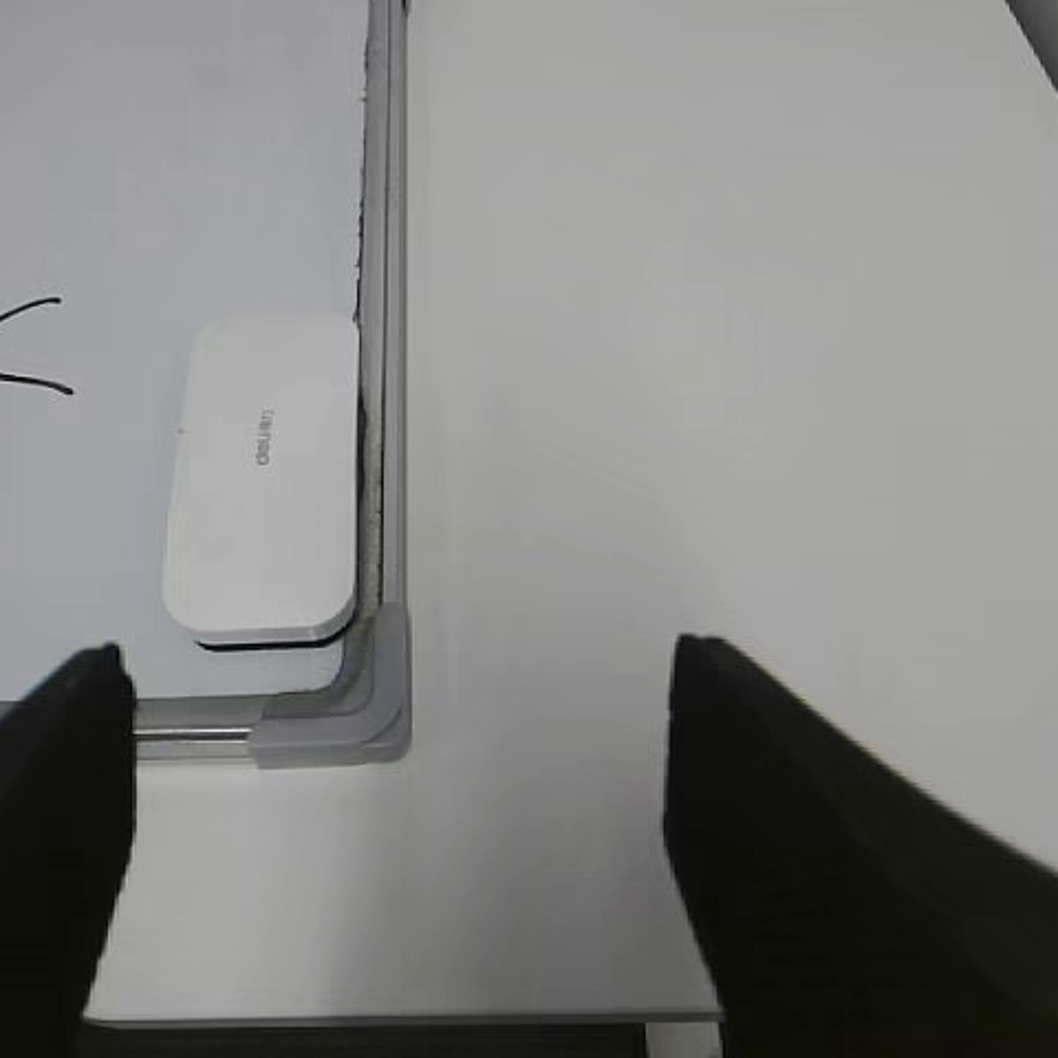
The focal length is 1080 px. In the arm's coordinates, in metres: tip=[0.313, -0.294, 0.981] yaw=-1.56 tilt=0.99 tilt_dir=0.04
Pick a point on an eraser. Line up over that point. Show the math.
Eraser: pixel (265, 481)
Going straight down, the gripper lands at: (419, 993)
Error right in the picture ≈ -0.046 m
Error up in the picture ≈ 0.152 m
Picture right, in the arm's axes = (cos(yaw), sin(yaw)) = (cos(-1.56), sin(-1.56)) = (0.011, -1.000)
Picture up, in the arm's axes = (-sin(yaw), cos(yaw)) = (1.000, 0.011)
Move = error right × picture right + error up × picture up = -0.046 × (0.011, -1.000) + 0.152 × (1.000, 0.011) = (0.151, 0.048) m
New position = tip + move = (0.313, -0.294) + (0.151, 0.048) = (0.464, -0.246) m
Length of the move = √(0.151² + 0.048²) = 0.158 m
Lined up before the move (within 0.02 m)? 0.158 ≥ 0.02, so no
